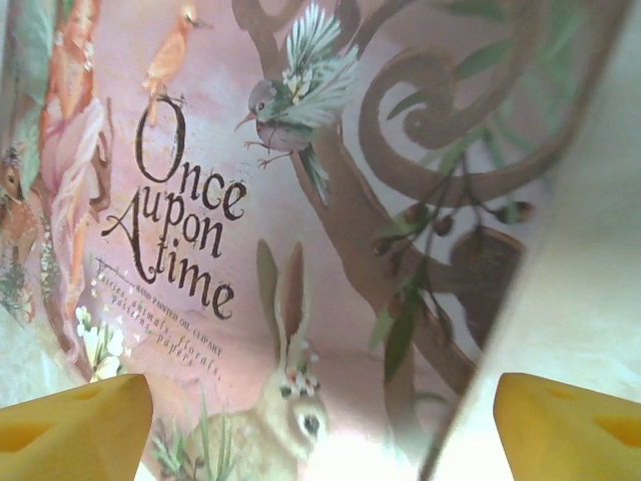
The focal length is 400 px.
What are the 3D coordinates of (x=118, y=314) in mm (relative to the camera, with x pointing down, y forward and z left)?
(25, 143, 74)

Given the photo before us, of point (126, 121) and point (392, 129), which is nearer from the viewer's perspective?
point (392, 129)

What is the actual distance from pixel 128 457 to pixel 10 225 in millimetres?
164

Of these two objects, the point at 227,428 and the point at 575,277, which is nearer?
the point at 227,428

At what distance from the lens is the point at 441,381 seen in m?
0.077

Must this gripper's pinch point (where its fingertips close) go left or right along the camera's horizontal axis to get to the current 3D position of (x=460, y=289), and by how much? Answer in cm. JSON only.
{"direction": "right", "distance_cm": 2.6}

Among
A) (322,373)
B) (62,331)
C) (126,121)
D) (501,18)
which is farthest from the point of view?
(62,331)

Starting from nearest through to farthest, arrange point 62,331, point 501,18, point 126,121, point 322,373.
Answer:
point 501,18 → point 322,373 → point 126,121 → point 62,331

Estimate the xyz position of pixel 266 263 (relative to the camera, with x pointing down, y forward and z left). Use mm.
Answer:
(5, 101, 14)

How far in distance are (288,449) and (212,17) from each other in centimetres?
11.7

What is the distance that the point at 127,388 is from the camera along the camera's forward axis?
0.273ft

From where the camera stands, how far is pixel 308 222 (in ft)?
0.305

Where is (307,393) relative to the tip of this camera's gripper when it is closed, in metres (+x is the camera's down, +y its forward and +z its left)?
(0.001, 0.002, 0.004)

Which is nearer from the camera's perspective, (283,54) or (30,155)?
(283,54)

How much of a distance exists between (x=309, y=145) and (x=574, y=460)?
0.080 meters

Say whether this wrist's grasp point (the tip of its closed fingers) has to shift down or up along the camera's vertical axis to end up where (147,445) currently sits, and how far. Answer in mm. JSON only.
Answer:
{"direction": "down", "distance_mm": 34}

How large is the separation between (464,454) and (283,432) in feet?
0.321

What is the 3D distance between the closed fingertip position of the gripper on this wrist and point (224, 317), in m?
0.036

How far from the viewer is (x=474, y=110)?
7.1cm

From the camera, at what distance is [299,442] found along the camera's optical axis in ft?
0.319

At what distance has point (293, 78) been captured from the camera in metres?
0.093

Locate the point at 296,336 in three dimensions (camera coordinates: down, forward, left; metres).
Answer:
(0.022, 0.097, 0.006)

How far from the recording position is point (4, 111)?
18.8 cm

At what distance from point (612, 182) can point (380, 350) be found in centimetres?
10.4

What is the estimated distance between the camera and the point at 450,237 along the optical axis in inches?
2.93

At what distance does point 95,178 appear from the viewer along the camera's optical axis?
0.484ft

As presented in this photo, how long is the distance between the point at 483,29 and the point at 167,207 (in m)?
0.098
